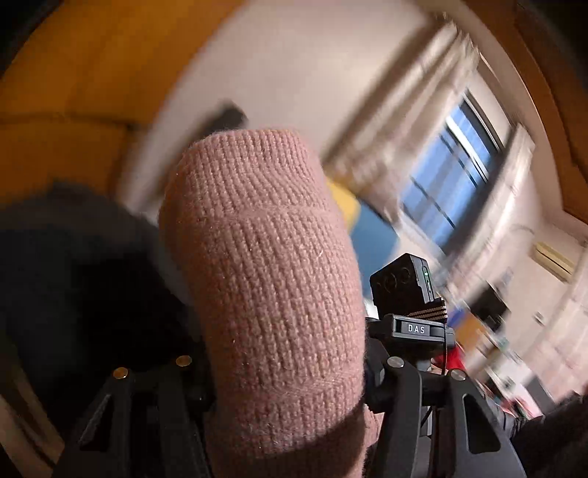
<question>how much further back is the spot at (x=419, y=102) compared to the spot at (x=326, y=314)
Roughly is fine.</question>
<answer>91 cm</answer>
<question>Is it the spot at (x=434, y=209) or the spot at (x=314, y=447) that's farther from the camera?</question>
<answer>The spot at (x=434, y=209)</answer>
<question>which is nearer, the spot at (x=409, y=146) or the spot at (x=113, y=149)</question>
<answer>The spot at (x=113, y=149)</answer>
